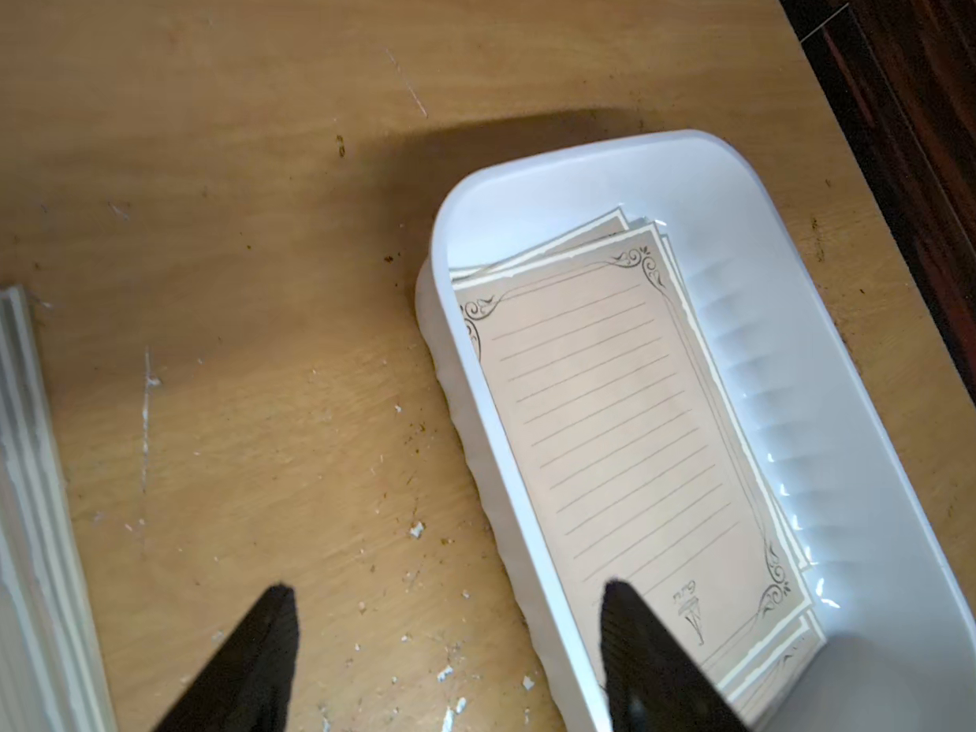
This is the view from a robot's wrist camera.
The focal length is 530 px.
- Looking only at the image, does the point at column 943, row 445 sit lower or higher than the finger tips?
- higher
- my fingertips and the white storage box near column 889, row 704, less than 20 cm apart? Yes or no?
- no
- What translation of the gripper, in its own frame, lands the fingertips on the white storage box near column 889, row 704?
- right by 25.5 cm / down by 23.4 cm / forward by 10.9 cm
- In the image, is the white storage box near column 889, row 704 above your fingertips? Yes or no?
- no
